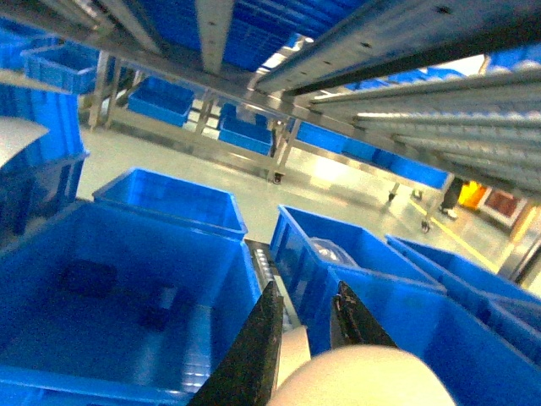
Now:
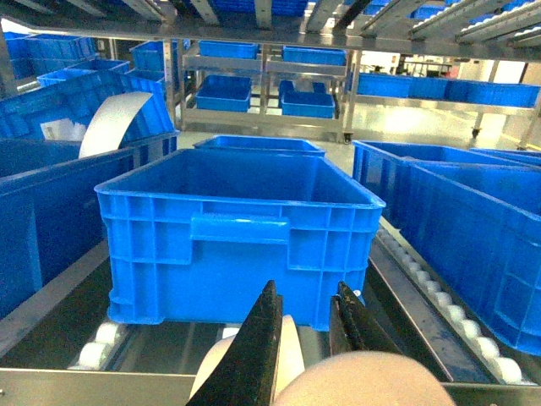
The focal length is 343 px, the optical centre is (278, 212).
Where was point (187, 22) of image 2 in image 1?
[125, 40]
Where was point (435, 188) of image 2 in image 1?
hidden
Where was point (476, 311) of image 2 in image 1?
out of view
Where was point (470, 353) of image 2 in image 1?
out of view
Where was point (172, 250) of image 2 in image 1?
out of view
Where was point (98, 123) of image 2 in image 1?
out of view
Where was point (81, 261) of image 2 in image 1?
out of view
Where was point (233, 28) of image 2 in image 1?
[177, 63]
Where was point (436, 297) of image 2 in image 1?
out of view
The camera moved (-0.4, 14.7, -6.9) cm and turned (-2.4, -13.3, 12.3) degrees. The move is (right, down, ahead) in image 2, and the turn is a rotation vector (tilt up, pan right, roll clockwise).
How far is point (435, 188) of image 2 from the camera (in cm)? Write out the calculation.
Same point in image 1: hidden, so can't triangulate
Depth by eye ≈ 60.7 cm
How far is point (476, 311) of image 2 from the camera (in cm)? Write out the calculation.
Same point in image 1: out of view, so can't triangulate
Depth by eye ≈ 46.1 cm
